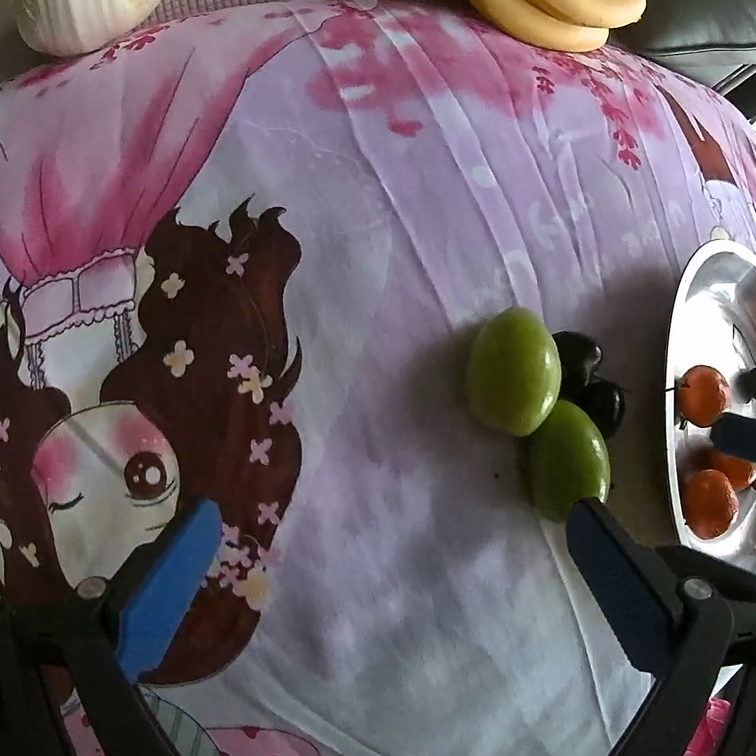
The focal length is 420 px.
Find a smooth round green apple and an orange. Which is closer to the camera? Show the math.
Smooth round green apple: at (512, 382), depth ≈ 17.3 cm
Orange: at (708, 499), depth ≈ 19.4 cm
Depths: 17.3 < 19.4
Closer to the camera: smooth round green apple
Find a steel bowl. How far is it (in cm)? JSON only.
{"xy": [731, 324], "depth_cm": 25.2}
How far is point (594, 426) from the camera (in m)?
0.18
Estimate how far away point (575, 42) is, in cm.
24.5
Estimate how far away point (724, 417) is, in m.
0.20
